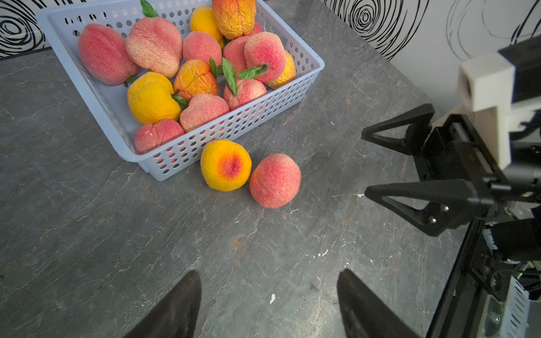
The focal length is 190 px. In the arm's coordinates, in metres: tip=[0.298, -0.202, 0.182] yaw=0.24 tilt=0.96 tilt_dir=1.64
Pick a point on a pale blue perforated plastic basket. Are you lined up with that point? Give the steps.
Pale blue perforated plastic basket: pixel (62, 21)
Spot straight below the gripper: (237, 275)
Error right in the image ≈ -0.267 m
Error up in the image ≈ 0.292 m
Image right, in the arm's axes = (cos(yaw), sin(yaw)) = (cos(0.24), sin(0.24)) = (0.971, 0.238)
Image up, in the arm's axes = (-sin(yaw), cos(yaw)) = (-0.238, 0.971)
Move = error right * image right + error up * image up = -0.267 * (0.971, 0.238) + 0.292 * (-0.238, 0.971) = (-0.329, 0.220) m
New position = tip + move = (0.298, -0.202) + (-0.329, 0.220) = (-0.031, 0.018) m
Length of the move = sqrt((-0.329)^2 + 0.220^2) = 0.396 m
Lined up (within 0.02 m)? 0.396 >= 0.02, so no
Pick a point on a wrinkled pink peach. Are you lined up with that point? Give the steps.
Wrinkled pink peach: pixel (104, 57)
Spot straight below the gripper: (237, 275)
Error right in the image ≈ -0.213 m
Error up in the image ≈ 0.260 m
Image right, in the arm's axes = (cos(yaw), sin(yaw)) = (cos(0.24), sin(0.24)) = (0.971, 0.238)
Image up, in the arm's axes = (-sin(yaw), cos(yaw)) = (-0.238, 0.971)
Move = error right * image right + error up * image up = -0.213 * (0.971, 0.238) + 0.260 * (-0.238, 0.971) = (-0.269, 0.202) m
New position = tip + move = (0.298, -0.202) + (-0.269, 0.202) = (0.029, 0.000) m
Length of the move = sqrt((-0.269)^2 + 0.202^2) = 0.336 m
Lined up (within 0.02 m)? 0.336 >= 0.02, so no
